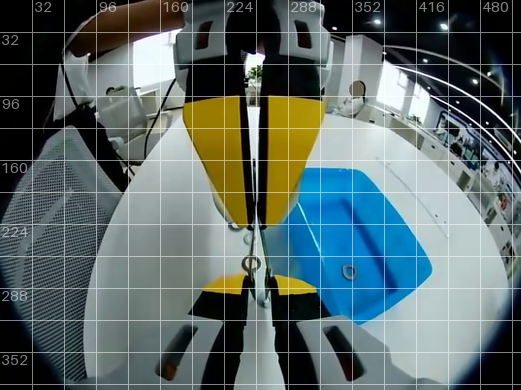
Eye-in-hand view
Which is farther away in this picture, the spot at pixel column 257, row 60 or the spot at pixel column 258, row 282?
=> the spot at pixel column 257, row 60
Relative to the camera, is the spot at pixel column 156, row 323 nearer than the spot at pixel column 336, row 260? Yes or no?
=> yes
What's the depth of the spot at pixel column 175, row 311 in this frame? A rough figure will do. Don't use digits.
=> eleven centimetres
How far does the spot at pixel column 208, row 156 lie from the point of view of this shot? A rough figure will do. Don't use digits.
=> five centimetres
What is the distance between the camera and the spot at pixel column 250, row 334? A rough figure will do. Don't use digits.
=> eleven centimetres
